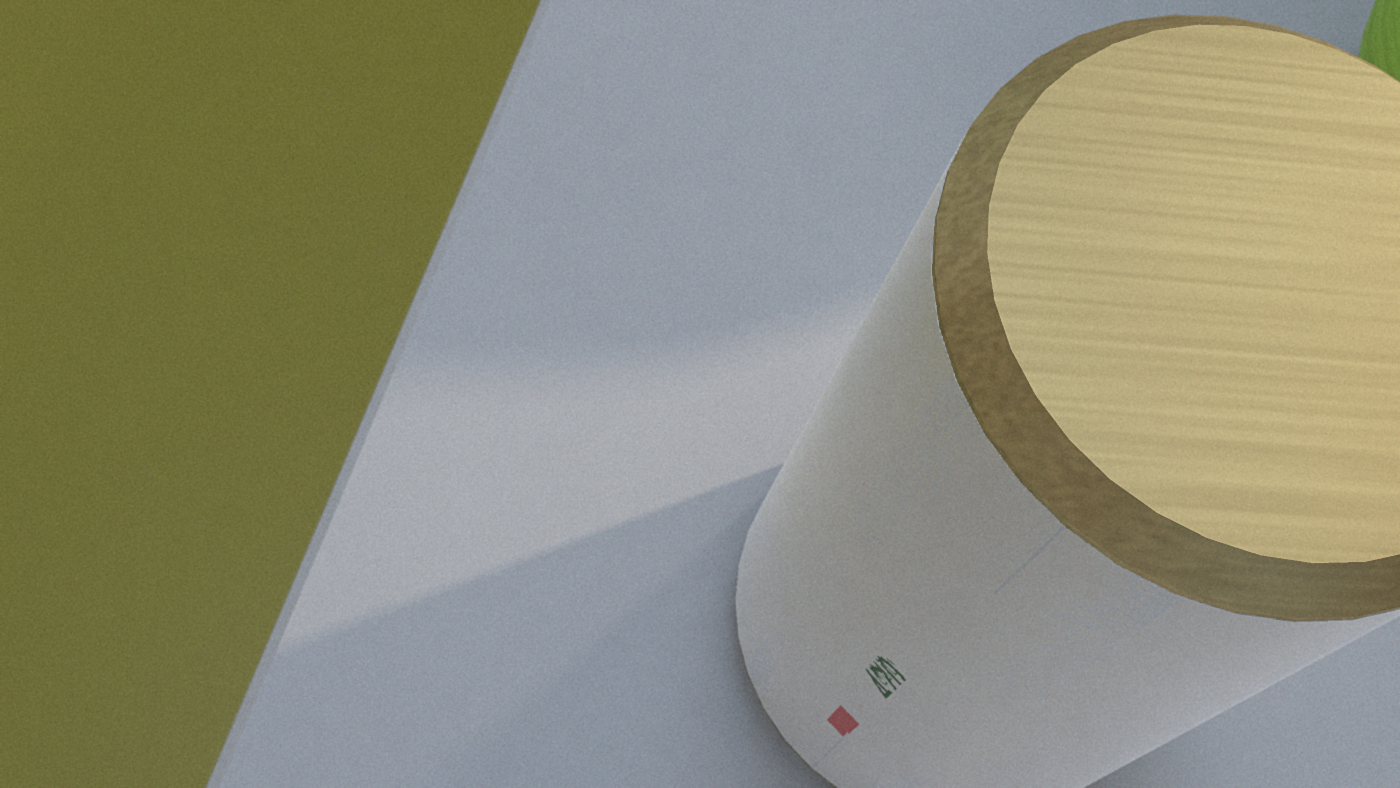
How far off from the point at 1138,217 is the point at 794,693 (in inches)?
4.08

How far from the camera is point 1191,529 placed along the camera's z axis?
161 mm

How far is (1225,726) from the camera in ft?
0.932

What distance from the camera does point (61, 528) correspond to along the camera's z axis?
96.4 cm

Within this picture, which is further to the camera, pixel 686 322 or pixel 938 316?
pixel 686 322

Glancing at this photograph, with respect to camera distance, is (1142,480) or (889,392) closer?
(1142,480)

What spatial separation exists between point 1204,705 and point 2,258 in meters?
0.946

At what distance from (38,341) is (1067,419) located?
0.933 metres

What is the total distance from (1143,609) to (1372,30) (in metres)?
0.176

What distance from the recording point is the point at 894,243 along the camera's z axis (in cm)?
31.0

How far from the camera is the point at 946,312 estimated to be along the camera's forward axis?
170 millimetres

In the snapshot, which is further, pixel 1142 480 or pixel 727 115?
pixel 727 115

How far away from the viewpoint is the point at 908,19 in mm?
329

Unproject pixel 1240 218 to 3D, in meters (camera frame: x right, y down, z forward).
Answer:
(0.053, -0.017, 0.175)

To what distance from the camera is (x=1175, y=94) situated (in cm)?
17.9

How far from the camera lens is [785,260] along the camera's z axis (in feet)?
1.001

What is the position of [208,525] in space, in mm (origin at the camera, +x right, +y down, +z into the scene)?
(-269, 72, 977)
